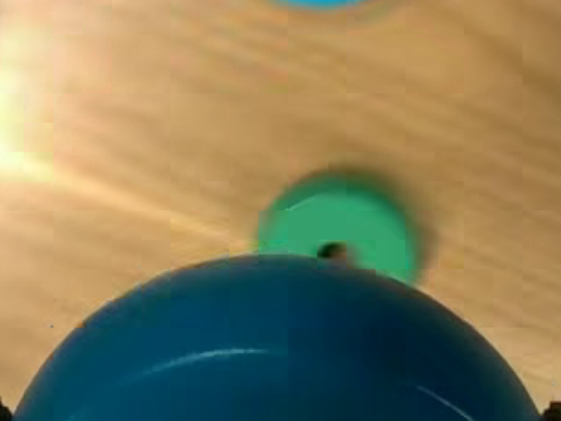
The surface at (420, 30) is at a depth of 238 millimeters.
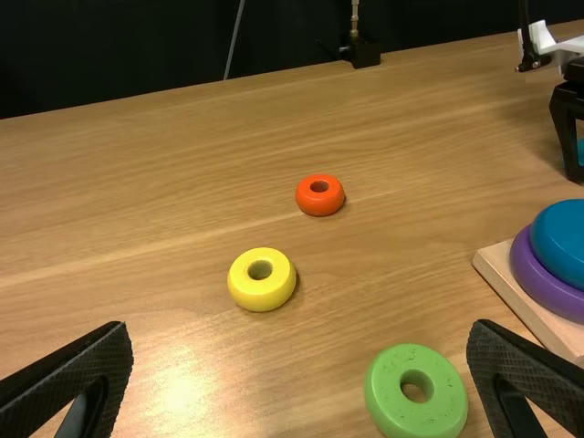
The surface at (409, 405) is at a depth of 178 millimeters.
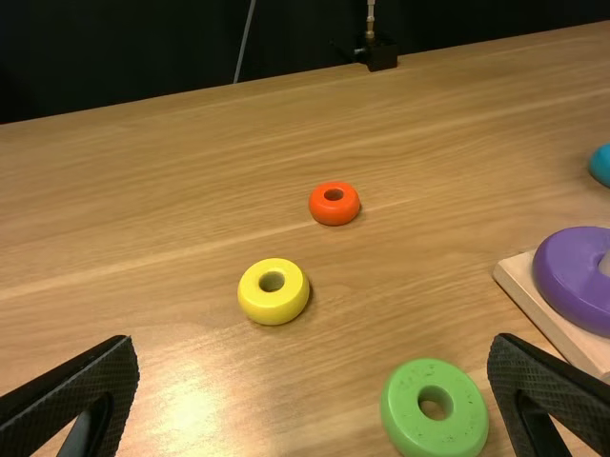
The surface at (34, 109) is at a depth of 623 millimeters.
